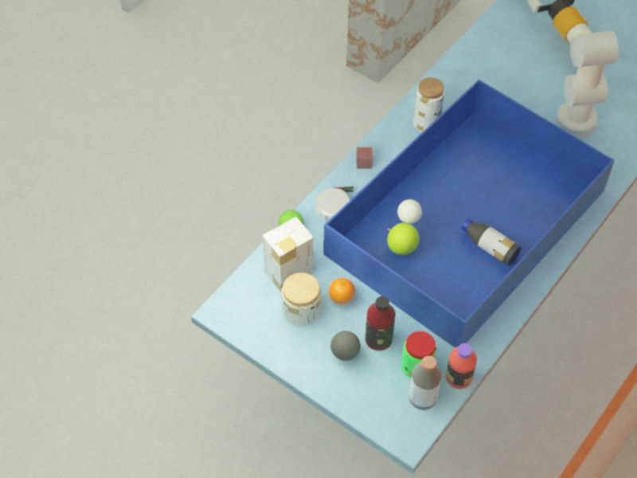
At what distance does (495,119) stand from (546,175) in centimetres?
20.3

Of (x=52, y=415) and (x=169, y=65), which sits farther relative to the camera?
(x=169, y=65)

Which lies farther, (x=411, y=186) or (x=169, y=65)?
(x=169, y=65)

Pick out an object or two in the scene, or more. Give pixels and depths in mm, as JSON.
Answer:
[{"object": "can", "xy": [330, 202], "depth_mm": 2759}, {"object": "box", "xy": [287, 252], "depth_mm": 2537}]

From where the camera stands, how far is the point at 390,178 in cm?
276.7

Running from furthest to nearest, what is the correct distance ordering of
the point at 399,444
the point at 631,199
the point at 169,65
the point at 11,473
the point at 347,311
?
the point at 169,65 > the point at 631,199 > the point at 11,473 > the point at 347,311 > the point at 399,444

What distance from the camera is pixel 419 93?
284.2 centimetres

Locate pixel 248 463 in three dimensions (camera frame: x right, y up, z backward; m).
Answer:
(-0.191, -0.609, -3.115)

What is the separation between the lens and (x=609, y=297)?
11.267 feet

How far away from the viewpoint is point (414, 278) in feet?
8.769

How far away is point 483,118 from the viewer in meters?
2.961

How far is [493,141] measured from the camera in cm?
291.7

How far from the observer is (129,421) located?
10.449 ft

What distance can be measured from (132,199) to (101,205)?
99 millimetres

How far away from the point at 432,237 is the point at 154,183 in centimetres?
123.7

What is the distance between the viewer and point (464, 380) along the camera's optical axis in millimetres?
2477

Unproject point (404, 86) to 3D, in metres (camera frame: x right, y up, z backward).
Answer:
(0.296, 0.522, -3.924)

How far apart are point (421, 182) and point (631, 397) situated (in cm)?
78.5
